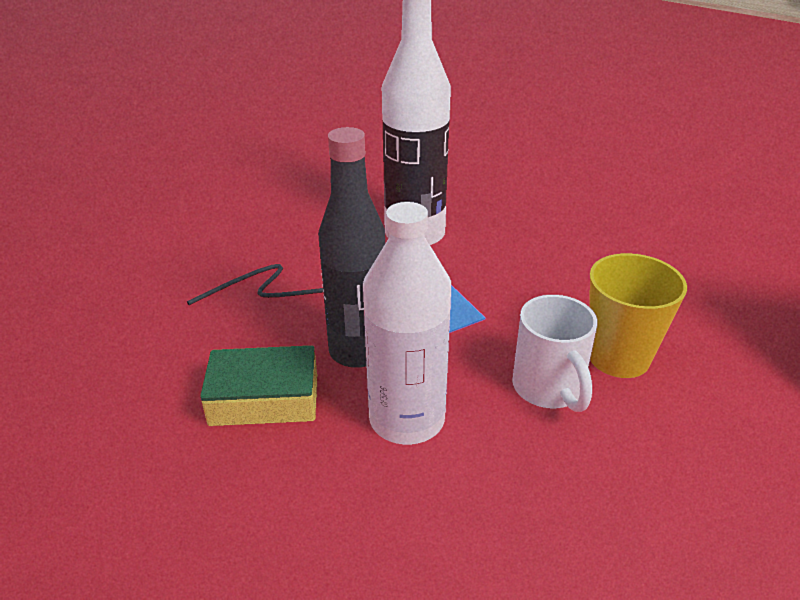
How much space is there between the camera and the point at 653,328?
634 millimetres

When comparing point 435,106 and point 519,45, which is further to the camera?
point 519,45

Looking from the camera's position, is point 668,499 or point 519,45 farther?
point 519,45

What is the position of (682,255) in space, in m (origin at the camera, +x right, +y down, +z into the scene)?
(0.337, -0.053, 0.848)

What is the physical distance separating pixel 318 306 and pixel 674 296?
1.190 feet

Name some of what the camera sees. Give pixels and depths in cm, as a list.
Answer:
- bottle [407,331]: 54.0 cm
- cup [629,324]: 63.2 cm

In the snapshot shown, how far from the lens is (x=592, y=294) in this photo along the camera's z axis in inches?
25.67

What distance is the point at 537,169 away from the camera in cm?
102.5

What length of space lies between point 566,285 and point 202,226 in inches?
18.08

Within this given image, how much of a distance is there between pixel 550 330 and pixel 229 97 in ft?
2.68

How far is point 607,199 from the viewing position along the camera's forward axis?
0.95 meters

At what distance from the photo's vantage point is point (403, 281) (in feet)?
1.72

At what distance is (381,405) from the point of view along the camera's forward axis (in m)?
0.60

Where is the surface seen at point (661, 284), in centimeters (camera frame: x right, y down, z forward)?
(24.9, -1.5, 67.5)

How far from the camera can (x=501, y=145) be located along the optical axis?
1.09 meters

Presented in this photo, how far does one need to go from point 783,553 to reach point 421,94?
1.750 ft

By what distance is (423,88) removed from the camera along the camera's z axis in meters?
0.75

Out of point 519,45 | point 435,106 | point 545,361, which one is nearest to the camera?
point 545,361
